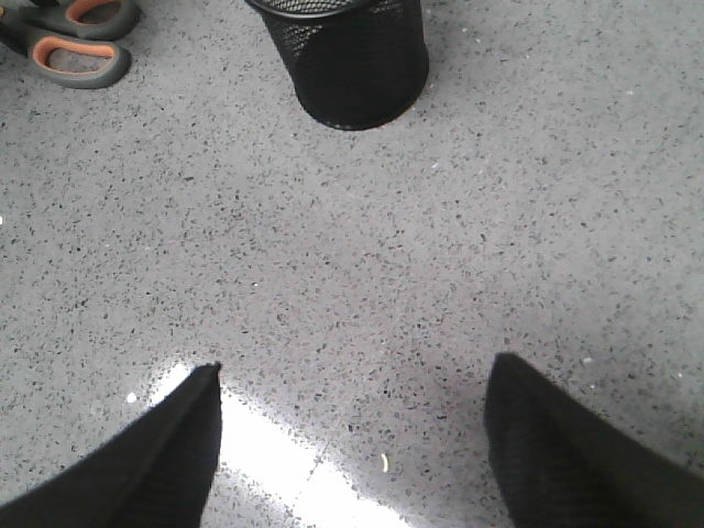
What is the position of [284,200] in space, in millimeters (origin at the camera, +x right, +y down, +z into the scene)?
(-42, -30, 312)

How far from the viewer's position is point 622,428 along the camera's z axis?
244mm

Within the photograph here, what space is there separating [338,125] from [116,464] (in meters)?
0.27

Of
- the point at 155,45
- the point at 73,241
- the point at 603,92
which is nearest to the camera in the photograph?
the point at 603,92

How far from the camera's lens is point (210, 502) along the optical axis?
10.2 centimetres

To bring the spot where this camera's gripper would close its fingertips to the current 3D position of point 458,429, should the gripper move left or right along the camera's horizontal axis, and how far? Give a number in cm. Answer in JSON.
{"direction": "right", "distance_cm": 4.8}

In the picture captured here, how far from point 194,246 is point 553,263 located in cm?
19.8

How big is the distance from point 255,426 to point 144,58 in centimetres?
25.4

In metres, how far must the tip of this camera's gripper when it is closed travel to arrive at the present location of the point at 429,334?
0.16

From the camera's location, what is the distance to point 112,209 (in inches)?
13.02

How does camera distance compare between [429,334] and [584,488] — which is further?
[429,334]

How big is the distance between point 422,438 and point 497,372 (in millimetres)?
166

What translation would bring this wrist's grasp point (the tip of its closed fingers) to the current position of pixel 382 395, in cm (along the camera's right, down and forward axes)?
(1.2, 3.9, 15.0)

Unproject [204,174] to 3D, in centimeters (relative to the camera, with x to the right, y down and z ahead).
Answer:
(-9.2, -4.7, 32.7)

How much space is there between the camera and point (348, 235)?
0.977ft

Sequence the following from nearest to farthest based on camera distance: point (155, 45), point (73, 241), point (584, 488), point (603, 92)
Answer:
point (584, 488), point (603, 92), point (73, 241), point (155, 45)

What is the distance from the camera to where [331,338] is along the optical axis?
281mm

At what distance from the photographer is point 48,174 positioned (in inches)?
13.71

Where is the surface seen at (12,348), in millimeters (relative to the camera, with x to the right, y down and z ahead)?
(-197, 55, 312)

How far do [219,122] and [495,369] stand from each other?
27.7 centimetres

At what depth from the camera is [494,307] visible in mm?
271

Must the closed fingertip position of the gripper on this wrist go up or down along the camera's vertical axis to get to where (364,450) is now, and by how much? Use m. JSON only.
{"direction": "down", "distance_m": 0.064}

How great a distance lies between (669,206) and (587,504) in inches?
9.61

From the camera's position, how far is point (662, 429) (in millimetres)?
241

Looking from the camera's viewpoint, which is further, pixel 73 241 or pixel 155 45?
pixel 155 45

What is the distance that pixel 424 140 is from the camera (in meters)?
0.31

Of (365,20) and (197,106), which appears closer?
(365,20)
